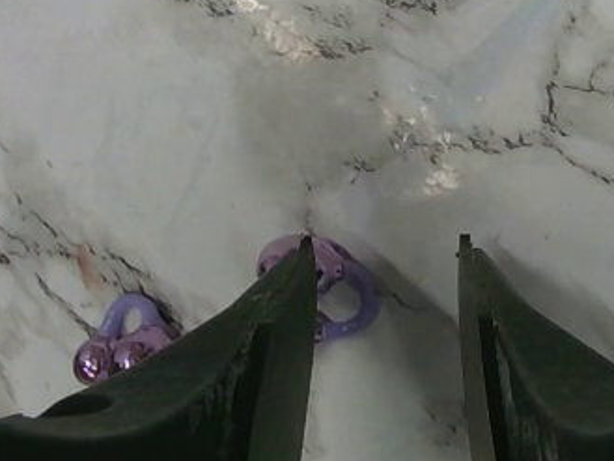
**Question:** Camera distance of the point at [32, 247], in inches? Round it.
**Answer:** 8

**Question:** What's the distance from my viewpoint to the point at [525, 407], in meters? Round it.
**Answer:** 0.07

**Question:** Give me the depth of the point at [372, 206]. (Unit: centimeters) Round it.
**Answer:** 17

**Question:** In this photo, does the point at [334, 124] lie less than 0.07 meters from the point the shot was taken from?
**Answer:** nope

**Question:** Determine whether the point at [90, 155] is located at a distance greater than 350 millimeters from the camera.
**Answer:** nope

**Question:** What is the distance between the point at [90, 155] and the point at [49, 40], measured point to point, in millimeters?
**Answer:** 32

